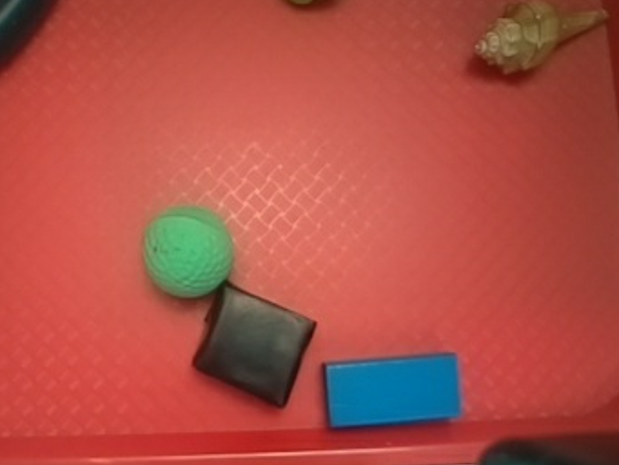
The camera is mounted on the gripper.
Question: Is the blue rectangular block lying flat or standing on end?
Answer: Lying flat.

Question: depth of the point at <587, 148>
In cm, please.
Answer: 31.7 cm

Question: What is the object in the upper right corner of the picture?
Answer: It is a spiral seashell with a pointed end.

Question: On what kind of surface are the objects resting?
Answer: They are resting on a red surface with a textured, woven-looking pattern.

Question: I'd like the distance from the camera to the point at <440, 375>. In cm, please.
Answer: 27.2 cm

Question: Estimate how far from the lens the red tray at <247, 440> is. In cm, please.
Answer: 26.1 cm

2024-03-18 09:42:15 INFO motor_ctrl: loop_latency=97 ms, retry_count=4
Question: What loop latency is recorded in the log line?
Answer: The recorded loop latency is 97 ms.

Question: The shell at <534, 37> — depth (cm)?
Answer: 29.7 cm

